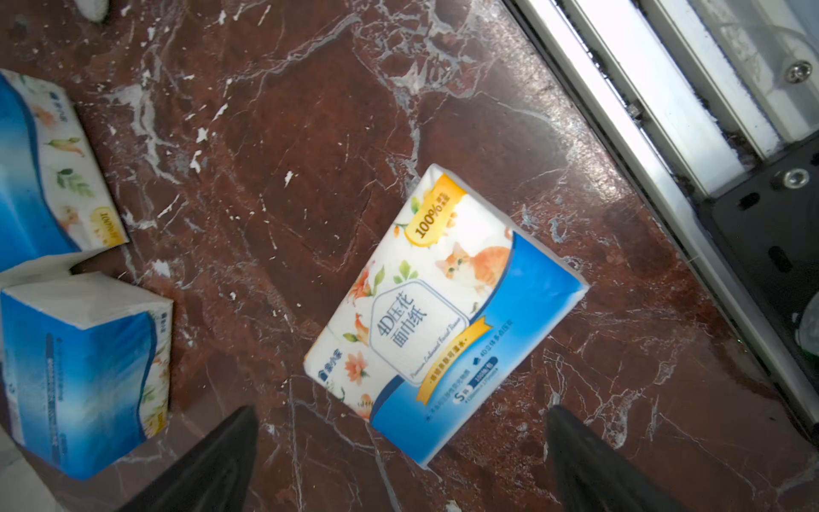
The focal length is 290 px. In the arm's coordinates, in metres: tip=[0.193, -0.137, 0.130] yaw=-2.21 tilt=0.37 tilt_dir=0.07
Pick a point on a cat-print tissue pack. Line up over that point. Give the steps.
Cat-print tissue pack: at (462, 292)
Going straight down, the gripper lands at: (432, 344)
Gap right in the picture ≈ 0.013 m
Gap up in the picture ≈ 0.026 m
Picture right, in the arm's axes = (cos(yaw), sin(yaw)) = (cos(-2.21), sin(-2.21)) = (-0.597, -0.803)
Picture up, in the arm's axes = (-sin(yaw), cos(yaw)) = (0.803, -0.597)
Move = gap right * picture right + gap up * picture up = 0.013 * (-0.597, -0.803) + 0.026 * (0.803, -0.597) = (0.013, -0.026) m
Goal = tip + move = (0.193, -0.137) + (0.013, -0.026) = (0.206, -0.163) m
Length of the move = sqrt(0.013^2 + (-0.026)^2) = 0.029 m
Lined up before the move (within 0.02 m)? 0.029 >= 0.02, so no
